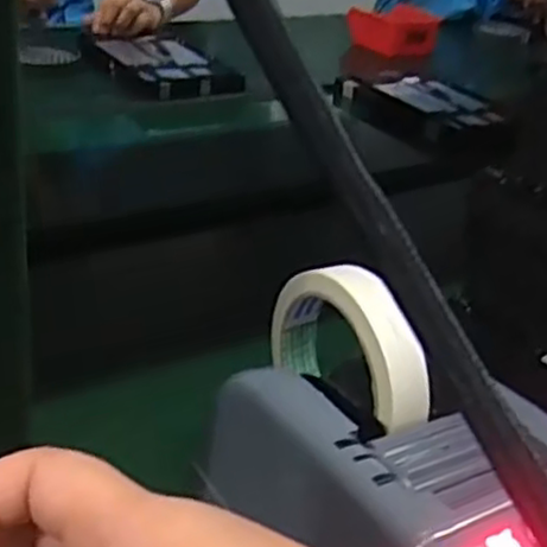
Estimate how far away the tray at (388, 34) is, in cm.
145.2
